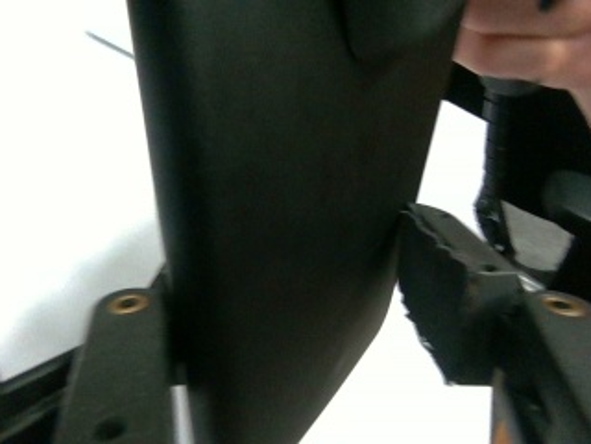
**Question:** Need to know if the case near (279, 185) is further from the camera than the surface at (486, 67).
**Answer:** No

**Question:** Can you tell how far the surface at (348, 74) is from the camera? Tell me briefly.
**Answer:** The scene depth at the surface at (348, 74) is 6.8 cm.

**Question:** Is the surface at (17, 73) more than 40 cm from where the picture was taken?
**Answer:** No

